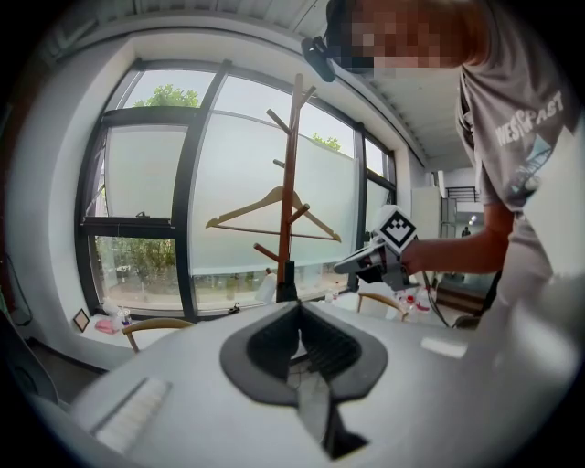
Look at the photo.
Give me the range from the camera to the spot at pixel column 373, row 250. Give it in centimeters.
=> around 24.9 centimeters
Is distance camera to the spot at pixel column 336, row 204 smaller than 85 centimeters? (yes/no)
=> no
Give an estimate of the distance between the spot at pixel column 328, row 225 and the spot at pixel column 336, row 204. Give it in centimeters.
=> around 24.7 centimeters
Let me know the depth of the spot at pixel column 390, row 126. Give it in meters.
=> around 1.389 meters
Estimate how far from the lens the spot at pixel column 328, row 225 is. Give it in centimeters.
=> around 137.2 centimeters
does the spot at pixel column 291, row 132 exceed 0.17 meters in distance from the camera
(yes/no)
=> yes
